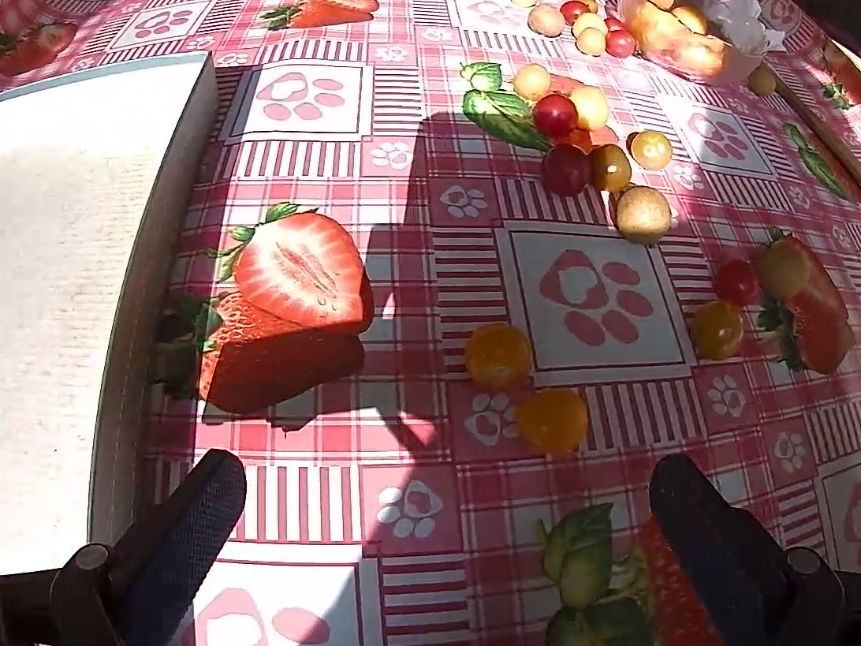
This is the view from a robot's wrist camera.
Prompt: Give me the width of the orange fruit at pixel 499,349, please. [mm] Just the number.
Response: 21

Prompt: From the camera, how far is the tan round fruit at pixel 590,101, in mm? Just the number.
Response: 222

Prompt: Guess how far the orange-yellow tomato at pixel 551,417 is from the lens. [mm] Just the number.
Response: 138

